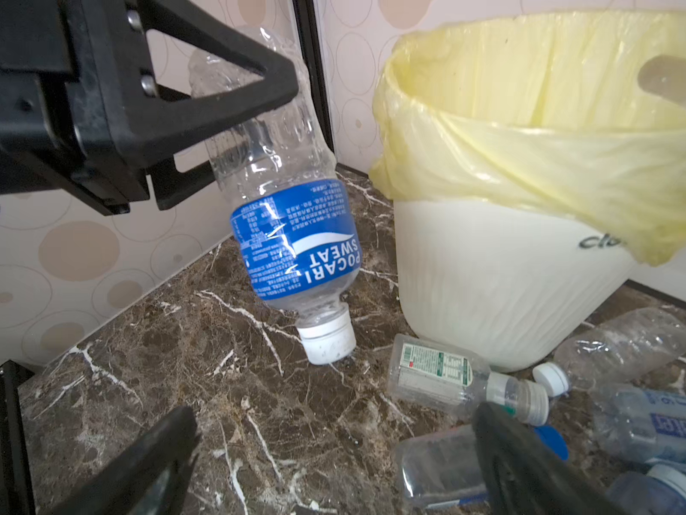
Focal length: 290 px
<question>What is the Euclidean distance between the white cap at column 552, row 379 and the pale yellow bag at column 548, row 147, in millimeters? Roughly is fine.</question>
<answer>about 280 mm</answer>
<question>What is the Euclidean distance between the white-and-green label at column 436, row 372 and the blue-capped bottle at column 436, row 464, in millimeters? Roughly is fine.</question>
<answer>about 78 mm</answer>
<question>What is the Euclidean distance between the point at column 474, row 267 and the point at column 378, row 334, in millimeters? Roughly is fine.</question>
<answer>about 208 mm</answer>
